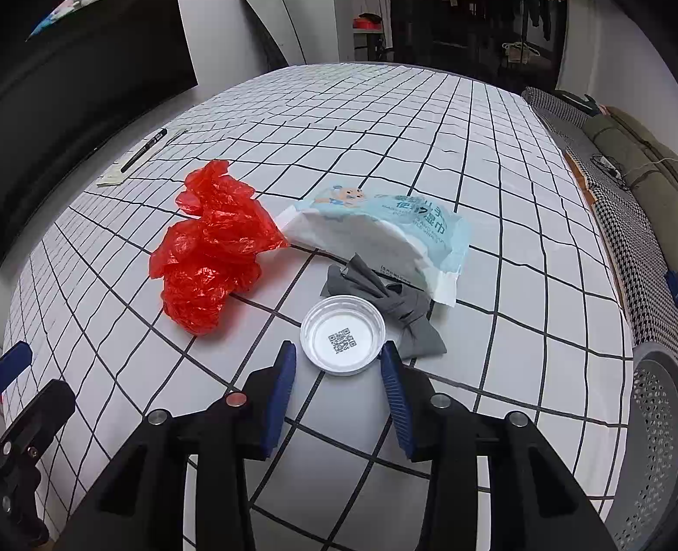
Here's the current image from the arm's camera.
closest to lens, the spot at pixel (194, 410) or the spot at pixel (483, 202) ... The spot at pixel (194, 410)
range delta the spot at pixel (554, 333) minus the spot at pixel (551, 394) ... 2.1 cm
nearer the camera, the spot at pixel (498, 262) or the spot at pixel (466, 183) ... The spot at pixel (498, 262)
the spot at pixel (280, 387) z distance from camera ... 8.8 cm
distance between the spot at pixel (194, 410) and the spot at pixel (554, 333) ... 21.1 cm
